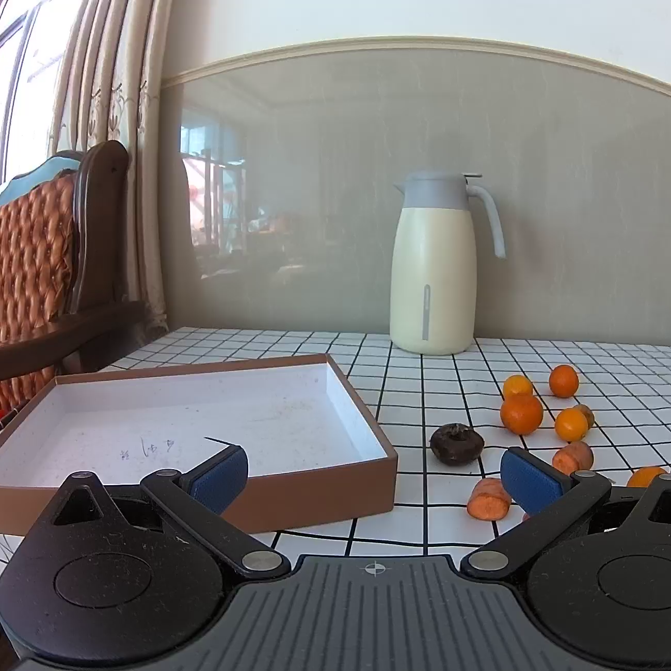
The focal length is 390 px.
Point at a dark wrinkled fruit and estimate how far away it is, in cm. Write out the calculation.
Location: (454, 443)
Endpoints: (438, 429), (474, 459)
Size in pixels = sqrt((474 - 438)^2 + (459 - 429)^2) = 47 px
True size ≈ 3.8 cm
Depth = focal length * true size / size in pixels = 390 * 3.8 / 47 = 31.5 cm
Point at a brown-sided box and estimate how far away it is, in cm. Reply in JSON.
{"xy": [150, 409], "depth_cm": 36.2}
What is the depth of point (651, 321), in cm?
62.5
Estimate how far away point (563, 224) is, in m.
0.60
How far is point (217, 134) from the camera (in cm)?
61.3
